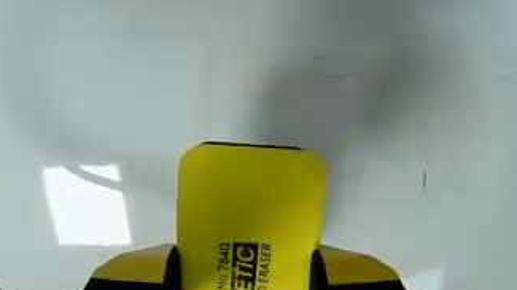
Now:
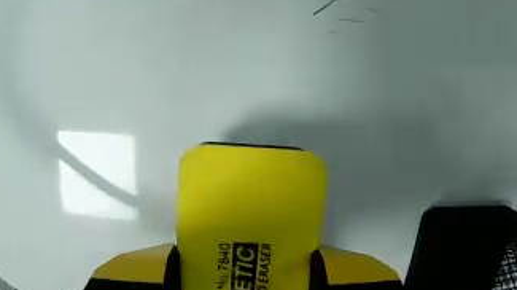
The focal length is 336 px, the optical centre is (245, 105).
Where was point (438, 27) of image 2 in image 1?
hidden
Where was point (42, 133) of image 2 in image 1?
out of view
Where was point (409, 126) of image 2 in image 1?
out of view
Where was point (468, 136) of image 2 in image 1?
out of view
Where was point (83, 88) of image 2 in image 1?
out of view
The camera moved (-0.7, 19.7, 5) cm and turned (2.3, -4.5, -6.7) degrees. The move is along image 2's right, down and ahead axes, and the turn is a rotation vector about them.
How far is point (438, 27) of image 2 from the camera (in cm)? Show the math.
In image 1: hidden, so can't triangulate
Depth by eye: about 15.5 cm
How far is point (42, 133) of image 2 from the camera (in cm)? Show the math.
In image 1: out of view, so can't triangulate
Depth by eye: about 15.3 cm
